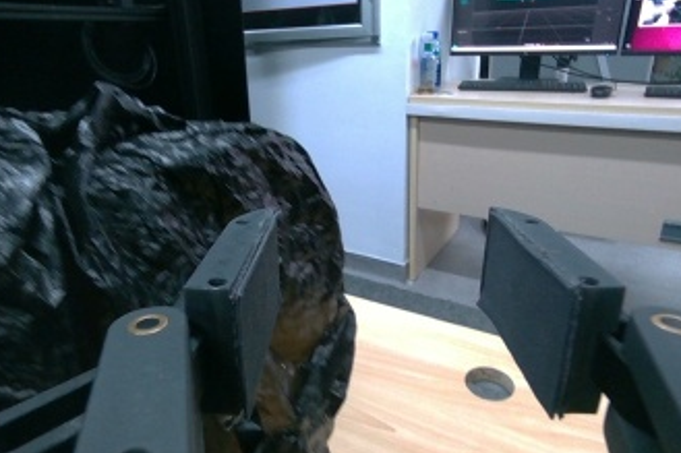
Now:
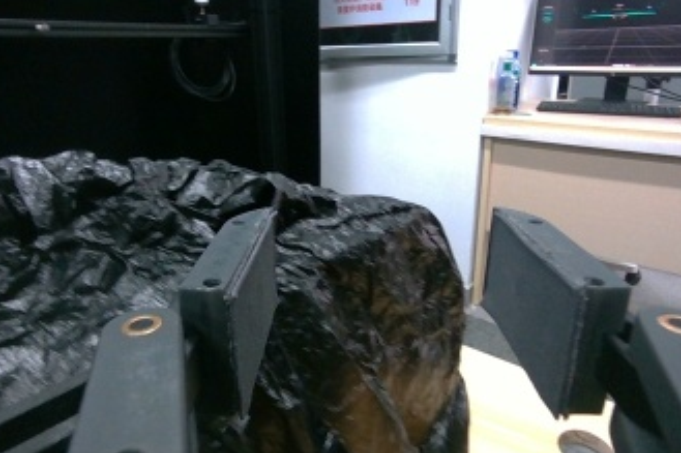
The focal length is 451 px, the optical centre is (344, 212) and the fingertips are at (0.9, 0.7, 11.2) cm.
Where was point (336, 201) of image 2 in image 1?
[186, 122]
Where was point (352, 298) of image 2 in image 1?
[201, 208]
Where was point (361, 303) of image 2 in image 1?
[210, 212]
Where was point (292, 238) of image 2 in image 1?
[131, 148]
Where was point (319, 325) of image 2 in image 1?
[152, 221]
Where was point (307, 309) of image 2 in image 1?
[137, 205]
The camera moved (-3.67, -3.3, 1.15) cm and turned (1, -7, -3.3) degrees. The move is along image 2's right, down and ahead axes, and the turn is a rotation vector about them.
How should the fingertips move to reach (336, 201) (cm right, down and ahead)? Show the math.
Match in image 1: (186, 122)
Lens distortion: small
Without the rotation = (186, 122) rotated by (-1, 7, 3.3) degrees = (251, 126)
Disparity in x = 251 - 336 = -85 px
Pixels from centre = 251 - 344 = -93 px
Depth = (focal length · move right - pixels from centre · move ahead) / disparity = (451 · (-3.67) - (-93) · 1.15) / (-85) = (-1655.17 - (-106.95)) / (-85) = -1548.22 / (-85) = 18.2 cm
Right of the camera = (x - centre x) · depth / focal length = (336 - 344) · 18.2 / 451 = -0.3 cm
Down from the camera = (y - centre y) · depth / focal length = (201 - 212) · 18.2 / 451 = -0.4 cm
Offset = (right, down, depth) - fingertips = (-0.3, -0.4, 18.2) - (0.9, 0.7, 11.2) = (-1.2, -1.1, 7.0) cm
Would the fingertips close on that exact spot? no
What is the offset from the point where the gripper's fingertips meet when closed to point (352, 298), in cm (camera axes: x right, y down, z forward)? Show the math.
Match in image 1: (201, 208)
Lens distortion: small
Without the rotation = (201, 208) rotated by (-1, 7, 3.3) degrees = (260, 209)
Disparity in x = 260 - 352 = -92 px
Pixels from centre = 260 - 344 = -84 px
Depth = (focal length · move right - pixels from centre · move ahead) / disparity = (451 · (-3.67) - (-84) · 1.15) / (-92) = (-1655.17 - (-96.6)) / (-92) = -1558.57 / (-92) = 16.9 cm
Right of the camera = (x - centre x) · depth / focal length = (352 - 344) · 16.9 / 451 = 0.3 cm
Down from the camera = (y - centre y) · depth / focal length = (298 - 212) · 16.9 / 451 = 3.2 cm
Offset = (right, down, depth) - fingertips = (0.3, 3.2, 16.9) - (0.9, 0.7, 11.2) = (-0.6, 2.5, 5.7) cm
Would the fingertips close on that exact spot? no
